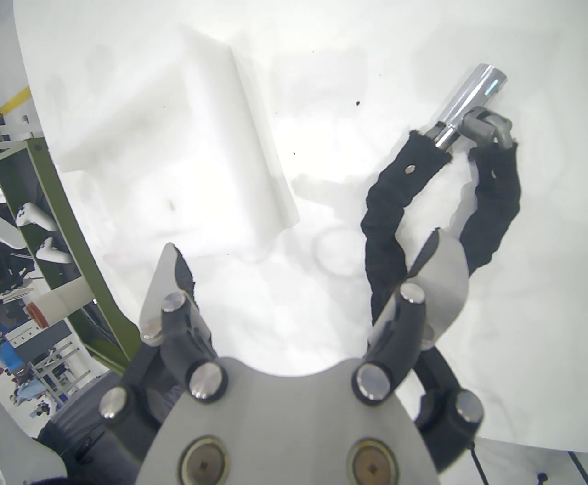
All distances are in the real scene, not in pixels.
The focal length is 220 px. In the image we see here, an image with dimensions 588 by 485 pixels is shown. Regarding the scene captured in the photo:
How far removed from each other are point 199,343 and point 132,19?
28.9cm

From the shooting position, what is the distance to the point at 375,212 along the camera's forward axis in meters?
0.157

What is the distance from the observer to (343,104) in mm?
154

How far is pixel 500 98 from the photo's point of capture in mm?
120

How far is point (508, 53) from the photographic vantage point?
110 mm

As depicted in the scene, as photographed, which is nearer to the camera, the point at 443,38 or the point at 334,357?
the point at 443,38

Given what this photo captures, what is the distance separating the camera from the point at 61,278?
0.630 m

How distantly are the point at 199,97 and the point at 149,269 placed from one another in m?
0.291

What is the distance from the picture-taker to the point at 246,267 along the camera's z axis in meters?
0.255

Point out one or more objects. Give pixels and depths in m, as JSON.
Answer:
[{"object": "lock", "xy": [386, 202], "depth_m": 0.151}, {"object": "white foam tray", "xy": [207, 138], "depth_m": 0.153}]

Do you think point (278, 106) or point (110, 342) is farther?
point (110, 342)

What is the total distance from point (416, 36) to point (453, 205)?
10.9 cm

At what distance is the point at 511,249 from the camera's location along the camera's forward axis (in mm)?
149

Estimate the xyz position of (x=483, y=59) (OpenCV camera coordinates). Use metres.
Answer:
(0.109, -0.101, 0.116)

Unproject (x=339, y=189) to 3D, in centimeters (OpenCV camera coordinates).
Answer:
(3.7, -3.6, 17.9)

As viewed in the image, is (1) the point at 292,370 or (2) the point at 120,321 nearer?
(1) the point at 292,370

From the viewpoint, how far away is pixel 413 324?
2.91 inches

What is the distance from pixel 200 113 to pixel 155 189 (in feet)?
0.429
